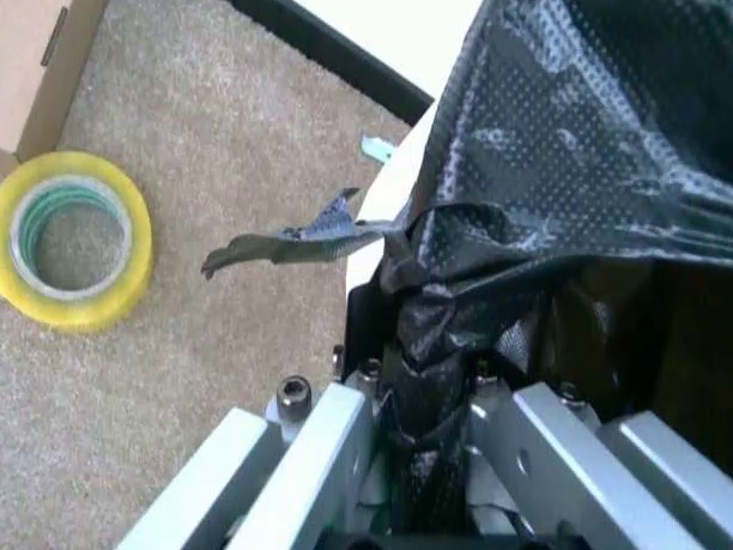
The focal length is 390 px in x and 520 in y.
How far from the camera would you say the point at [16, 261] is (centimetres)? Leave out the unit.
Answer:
33
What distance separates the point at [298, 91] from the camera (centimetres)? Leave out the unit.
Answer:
52
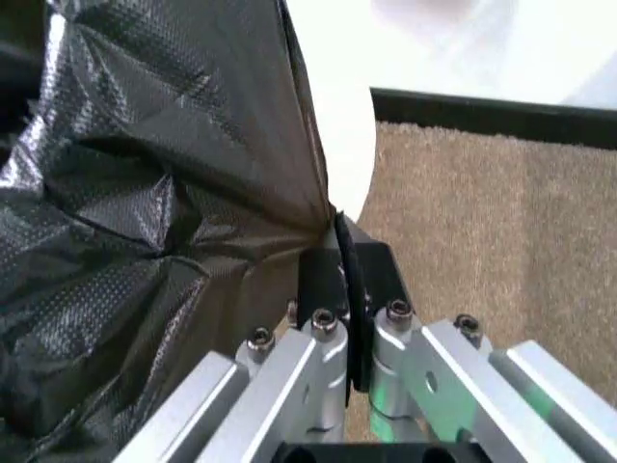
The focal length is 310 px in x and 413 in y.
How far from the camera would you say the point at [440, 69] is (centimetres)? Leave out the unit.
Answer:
46
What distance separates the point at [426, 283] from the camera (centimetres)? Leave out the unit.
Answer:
45
